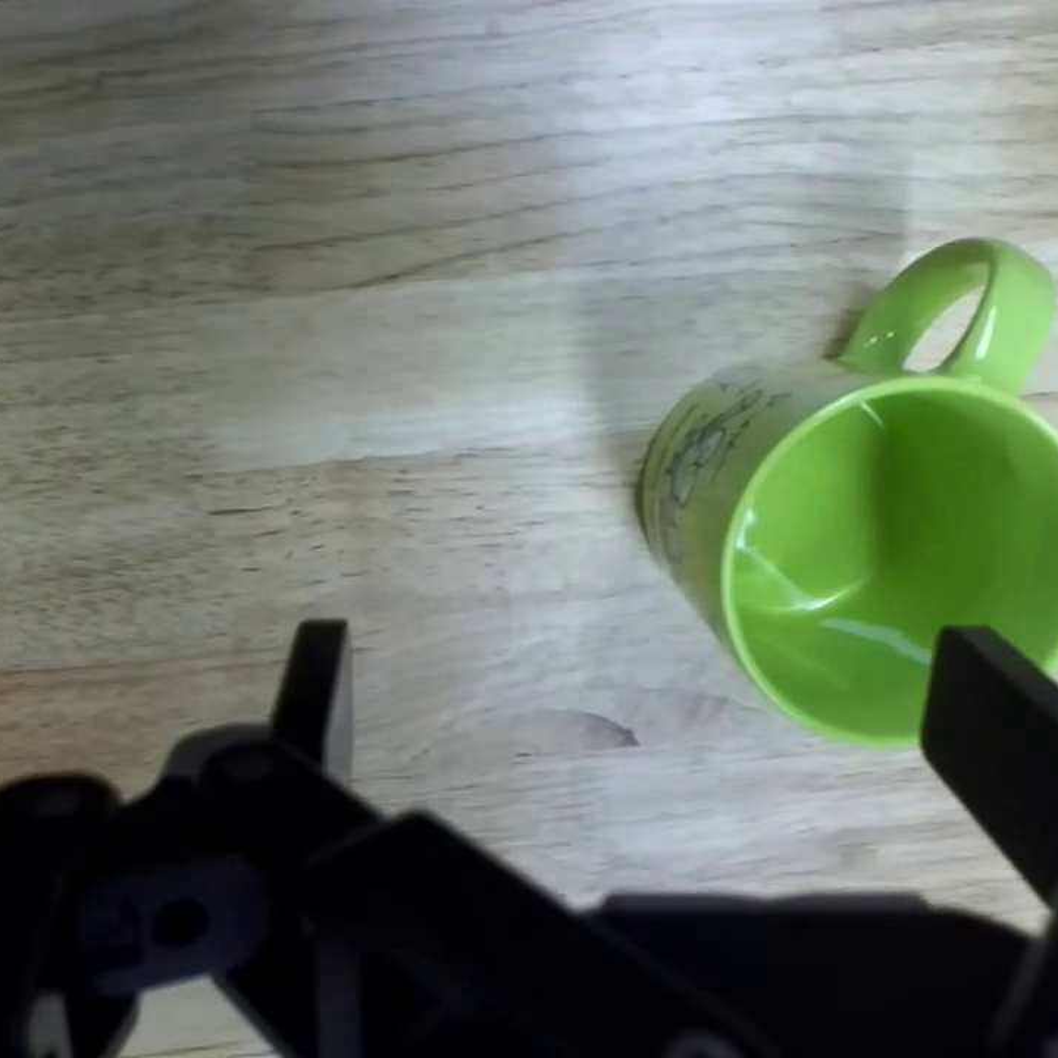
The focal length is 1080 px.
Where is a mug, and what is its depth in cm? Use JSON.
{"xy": [894, 545], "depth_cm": 32.2}
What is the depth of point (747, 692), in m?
0.346
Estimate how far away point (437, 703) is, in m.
0.347
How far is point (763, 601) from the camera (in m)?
0.329
